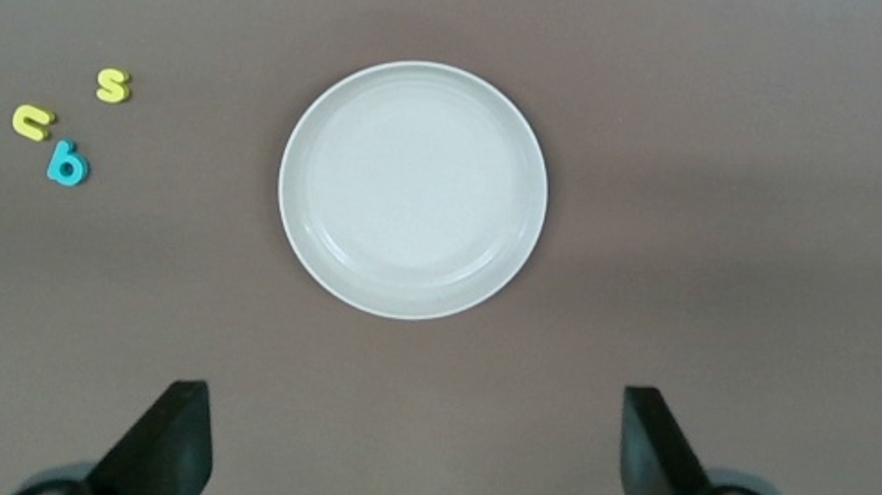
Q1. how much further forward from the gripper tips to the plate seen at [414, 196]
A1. 0.379 metres

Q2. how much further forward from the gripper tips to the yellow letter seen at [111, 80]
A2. 0.363 metres

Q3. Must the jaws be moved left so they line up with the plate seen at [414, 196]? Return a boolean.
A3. True

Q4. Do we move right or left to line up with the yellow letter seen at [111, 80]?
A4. Left

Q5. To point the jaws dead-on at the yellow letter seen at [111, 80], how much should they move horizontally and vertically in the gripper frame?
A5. Left 0.249 metres; up 0.067 metres

